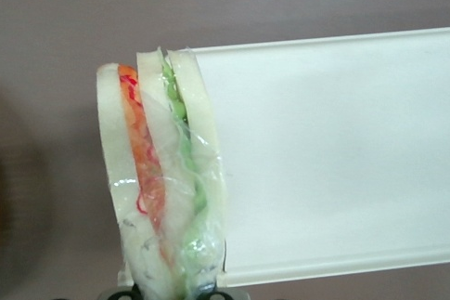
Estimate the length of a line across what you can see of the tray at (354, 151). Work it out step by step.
Actual size: about 27.4 cm
Edge pixels: (348, 36), (368, 271)
Size in the image = sqrt((368 - 348)^2 + (271 - 36)^2) = 236 px
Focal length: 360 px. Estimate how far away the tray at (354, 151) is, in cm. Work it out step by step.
Depth = focal length * actual size / size in the image = 360 * 27.4 / 236 = 41.8 cm
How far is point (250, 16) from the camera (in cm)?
35.3
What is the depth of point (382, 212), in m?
0.414
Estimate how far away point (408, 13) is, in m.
0.359
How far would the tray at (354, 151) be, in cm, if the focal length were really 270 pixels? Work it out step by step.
Depth = focal length * actual size / size in the image = 270 * 27.4 / 236 = 31.3 cm
